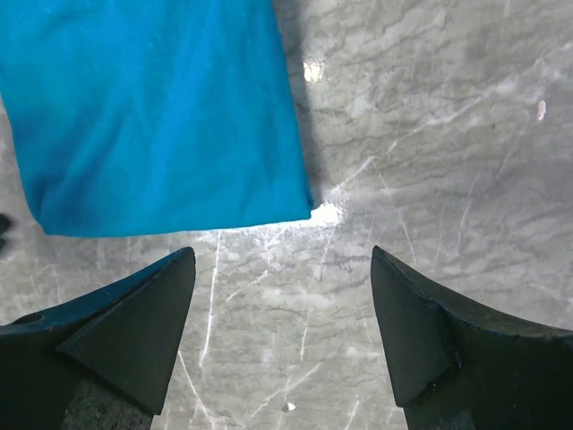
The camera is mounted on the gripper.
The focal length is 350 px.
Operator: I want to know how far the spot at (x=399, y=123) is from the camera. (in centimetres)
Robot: Around 19.0 centimetres.
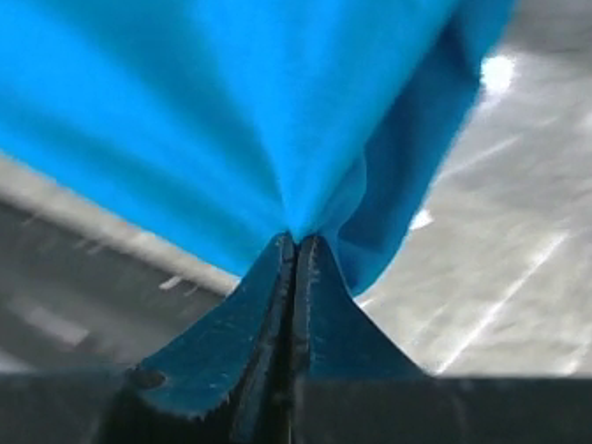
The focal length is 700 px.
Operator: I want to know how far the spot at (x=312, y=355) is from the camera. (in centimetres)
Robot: Around 8.3 centimetres.
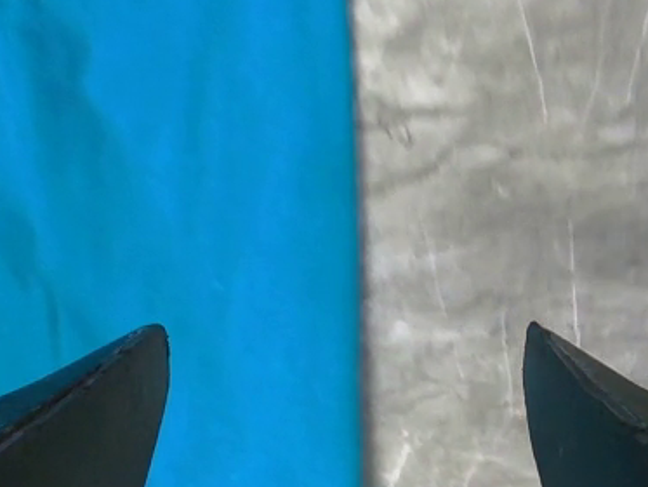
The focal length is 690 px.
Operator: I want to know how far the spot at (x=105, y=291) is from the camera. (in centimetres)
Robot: Around 23.9 centimetres.
